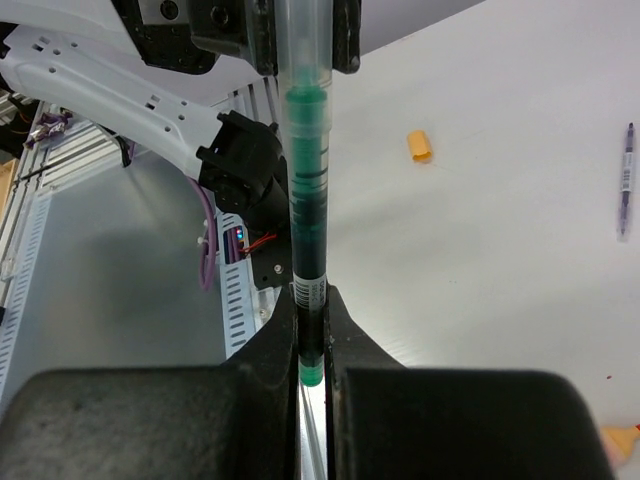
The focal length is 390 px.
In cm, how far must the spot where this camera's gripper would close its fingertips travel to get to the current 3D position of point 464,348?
26.3

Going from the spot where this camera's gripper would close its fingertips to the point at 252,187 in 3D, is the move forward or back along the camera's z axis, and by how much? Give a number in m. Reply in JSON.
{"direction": "forward", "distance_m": 0.249}

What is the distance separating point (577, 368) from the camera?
322 mm

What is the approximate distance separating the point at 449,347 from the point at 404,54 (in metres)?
0.449

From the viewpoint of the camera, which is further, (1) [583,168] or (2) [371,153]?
(2) [371,153]

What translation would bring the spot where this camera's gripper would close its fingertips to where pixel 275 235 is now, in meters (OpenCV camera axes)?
(-0.051, -0.027, 0.333)

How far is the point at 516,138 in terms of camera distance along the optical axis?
453 mm

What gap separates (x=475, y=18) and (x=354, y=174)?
32.1 cm

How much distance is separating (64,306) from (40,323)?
0.042 metres

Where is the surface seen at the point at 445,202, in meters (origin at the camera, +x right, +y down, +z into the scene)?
(0.144, -0.044, 0.443)

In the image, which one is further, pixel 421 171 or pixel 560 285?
pixel 421 171

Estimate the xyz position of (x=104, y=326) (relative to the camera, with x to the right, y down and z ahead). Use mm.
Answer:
(-287, 115, 521)

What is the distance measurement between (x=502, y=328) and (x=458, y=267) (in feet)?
0.240

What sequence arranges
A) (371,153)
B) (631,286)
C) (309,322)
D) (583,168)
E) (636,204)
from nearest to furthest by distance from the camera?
(309,322), (631,286), (636,204), (583,168), (371,153)

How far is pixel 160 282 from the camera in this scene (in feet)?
1.733

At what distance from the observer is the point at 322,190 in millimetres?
93

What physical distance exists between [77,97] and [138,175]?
32.0cm

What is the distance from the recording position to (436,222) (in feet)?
1.423

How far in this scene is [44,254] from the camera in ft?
2.114

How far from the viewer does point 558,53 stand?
49.6cm

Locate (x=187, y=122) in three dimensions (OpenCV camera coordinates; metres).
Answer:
(-0.127, -0.115, 0.380)

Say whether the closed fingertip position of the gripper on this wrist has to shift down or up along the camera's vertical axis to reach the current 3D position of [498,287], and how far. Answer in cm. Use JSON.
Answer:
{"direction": "down", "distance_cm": 2.4}

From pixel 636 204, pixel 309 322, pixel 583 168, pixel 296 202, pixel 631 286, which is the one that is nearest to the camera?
pixel 296 202

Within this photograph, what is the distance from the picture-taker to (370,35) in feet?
2.171

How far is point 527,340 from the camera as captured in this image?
1.133 ft

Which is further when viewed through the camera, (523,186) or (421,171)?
(421,171)

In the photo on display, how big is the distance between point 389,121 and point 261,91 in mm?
257
